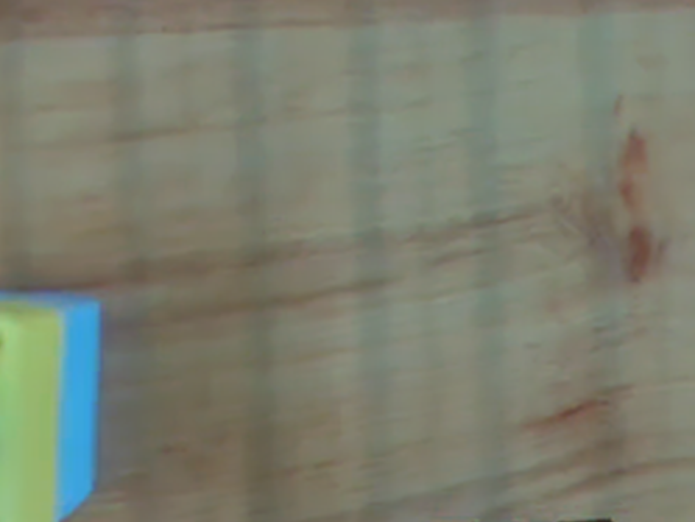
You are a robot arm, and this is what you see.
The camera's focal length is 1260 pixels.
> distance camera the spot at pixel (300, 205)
about 44.3 cm
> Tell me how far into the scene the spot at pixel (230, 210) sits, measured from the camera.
about 44.6 cm
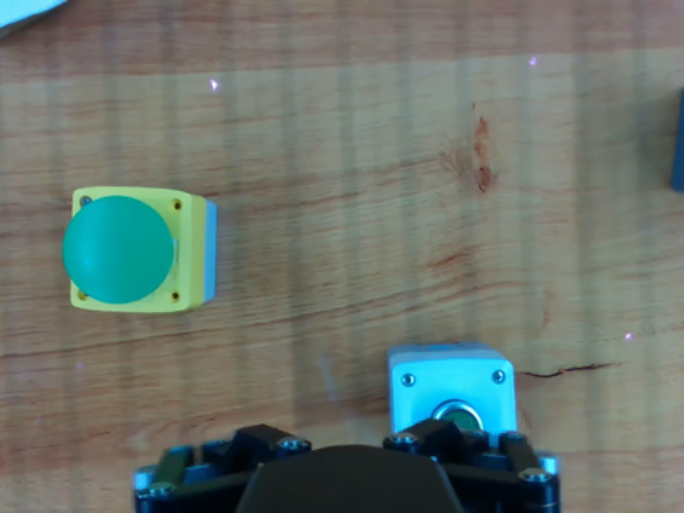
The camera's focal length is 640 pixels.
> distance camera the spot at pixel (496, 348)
about 44.5 cm
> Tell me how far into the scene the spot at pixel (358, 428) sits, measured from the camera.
about 44.8 cm
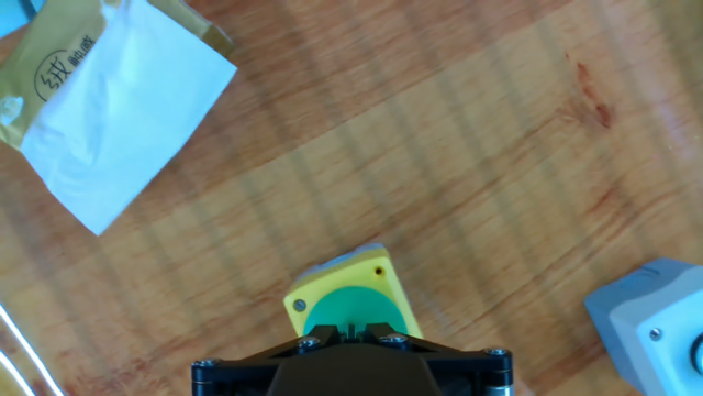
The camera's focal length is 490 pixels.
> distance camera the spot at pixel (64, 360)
about 37.0 cm
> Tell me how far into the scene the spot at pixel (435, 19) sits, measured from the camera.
about 35.7 cm
